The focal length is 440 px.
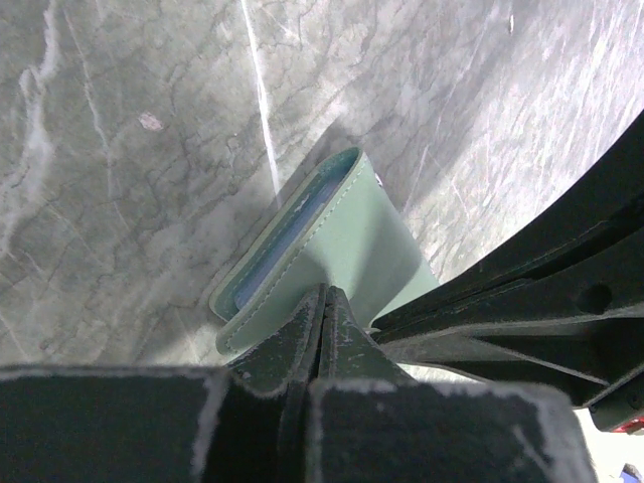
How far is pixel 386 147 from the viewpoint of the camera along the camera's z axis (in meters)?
0.176

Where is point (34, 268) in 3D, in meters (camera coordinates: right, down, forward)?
(-0.067, 0.006, 0.104)

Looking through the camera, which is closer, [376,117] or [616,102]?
[376,117]

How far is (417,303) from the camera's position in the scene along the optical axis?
0.504ft

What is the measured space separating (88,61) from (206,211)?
0.048m

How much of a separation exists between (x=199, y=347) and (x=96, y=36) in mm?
93

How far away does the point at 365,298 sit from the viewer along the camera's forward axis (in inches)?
6.63

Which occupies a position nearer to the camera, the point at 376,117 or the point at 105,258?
the point at 105,258

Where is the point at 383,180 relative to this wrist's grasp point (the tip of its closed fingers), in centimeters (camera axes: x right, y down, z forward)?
(2.4, -4.4, 3.2)

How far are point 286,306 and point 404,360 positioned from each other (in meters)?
0.053

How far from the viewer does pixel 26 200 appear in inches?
3.87

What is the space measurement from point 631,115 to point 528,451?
520 millimetres

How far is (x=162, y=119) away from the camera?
11.2 cm

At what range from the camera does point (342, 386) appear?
3.4 centimetres

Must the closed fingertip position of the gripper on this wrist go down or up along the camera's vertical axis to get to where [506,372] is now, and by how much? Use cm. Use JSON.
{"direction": "down", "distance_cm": 3.1}

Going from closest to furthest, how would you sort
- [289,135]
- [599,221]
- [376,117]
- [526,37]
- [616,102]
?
[599,221], [289,135], [376,117], [526,37], [616,102]

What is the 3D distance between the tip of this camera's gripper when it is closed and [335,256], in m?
0.014

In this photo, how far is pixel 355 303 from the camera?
0.165m

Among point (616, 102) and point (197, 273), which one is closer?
point (197, 273)

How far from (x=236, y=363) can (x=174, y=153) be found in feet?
0.205

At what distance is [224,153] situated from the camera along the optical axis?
0.419 feet

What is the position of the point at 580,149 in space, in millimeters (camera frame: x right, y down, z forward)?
(215, -77, 348)

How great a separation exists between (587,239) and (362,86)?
0.296 ft

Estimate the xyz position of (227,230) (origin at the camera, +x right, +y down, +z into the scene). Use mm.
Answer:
(-29, -3, 137)

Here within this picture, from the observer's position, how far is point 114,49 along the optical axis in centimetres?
10.0

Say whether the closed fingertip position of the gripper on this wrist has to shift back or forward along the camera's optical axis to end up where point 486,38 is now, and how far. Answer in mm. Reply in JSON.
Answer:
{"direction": "forward", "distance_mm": 51}

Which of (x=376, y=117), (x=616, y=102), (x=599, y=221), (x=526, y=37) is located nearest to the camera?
(x=599, y=221)
